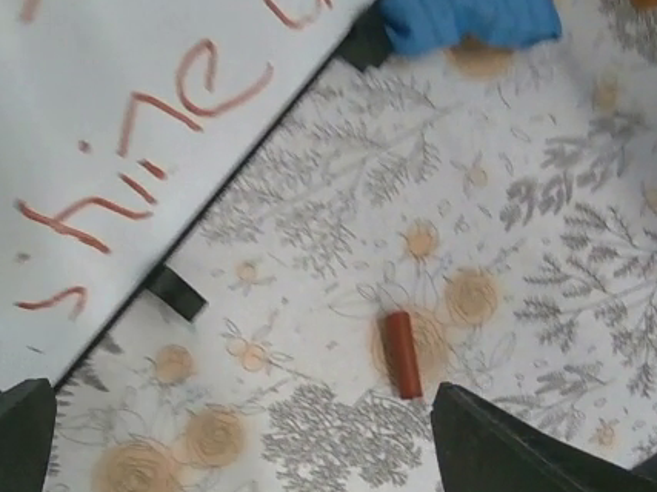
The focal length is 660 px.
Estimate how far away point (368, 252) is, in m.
0.33
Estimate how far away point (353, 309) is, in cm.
32.8
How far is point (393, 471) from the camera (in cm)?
31.9
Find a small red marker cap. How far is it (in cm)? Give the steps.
Pixel: (400, 352)
Edges: (394, 311), (406, 398)
Span in pixels = sqrt((406 - 394)**2 + (398 - 311)**2) = 88 px
Actual span ~ 4.2 cm
Distance = focal length * actual span / span in pixels = 660 * 4.2 / 88 = 31.5 cm
